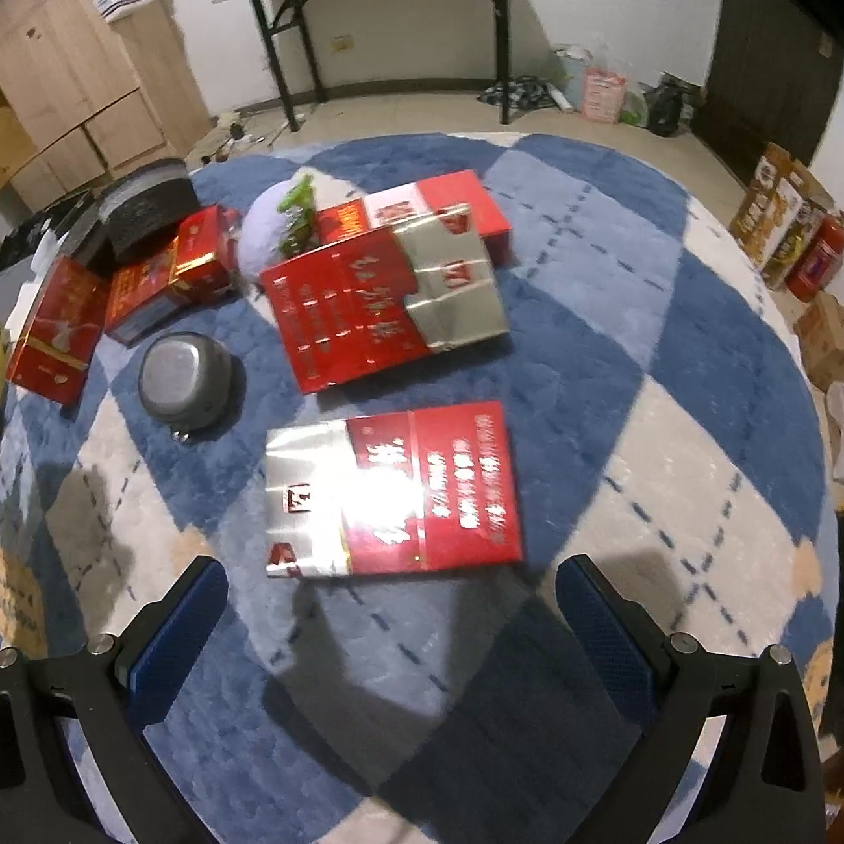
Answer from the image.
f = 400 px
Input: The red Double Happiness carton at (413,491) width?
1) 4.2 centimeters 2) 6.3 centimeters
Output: 2)
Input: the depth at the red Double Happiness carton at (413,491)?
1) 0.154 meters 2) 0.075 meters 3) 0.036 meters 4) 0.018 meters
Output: 1)
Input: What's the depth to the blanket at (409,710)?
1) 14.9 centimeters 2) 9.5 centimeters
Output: 1)
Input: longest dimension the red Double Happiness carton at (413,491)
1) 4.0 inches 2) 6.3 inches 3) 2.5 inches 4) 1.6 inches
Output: 1)
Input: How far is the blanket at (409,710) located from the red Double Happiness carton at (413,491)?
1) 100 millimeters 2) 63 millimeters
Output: 1)
